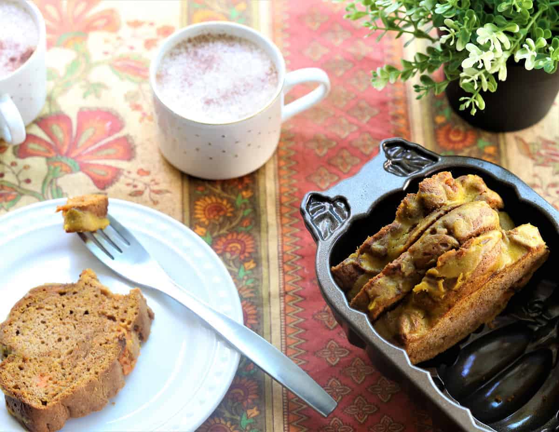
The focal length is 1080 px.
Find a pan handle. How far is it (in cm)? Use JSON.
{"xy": [364, 186], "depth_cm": 62.9}
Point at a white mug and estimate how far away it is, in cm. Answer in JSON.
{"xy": [235, 135], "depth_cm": 68.4}
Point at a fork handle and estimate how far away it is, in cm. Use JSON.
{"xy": [259, 353], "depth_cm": 63.5}
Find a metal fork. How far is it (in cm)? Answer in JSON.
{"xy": [229, 329], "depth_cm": 64.3}
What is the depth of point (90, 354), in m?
0.624
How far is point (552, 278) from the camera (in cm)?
63.2
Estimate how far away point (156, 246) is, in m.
0.681
